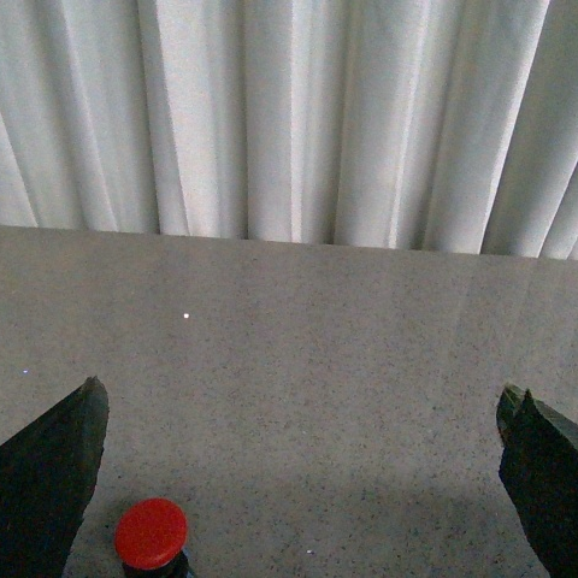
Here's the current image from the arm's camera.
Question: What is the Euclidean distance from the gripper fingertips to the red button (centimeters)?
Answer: 19.3 centimetres

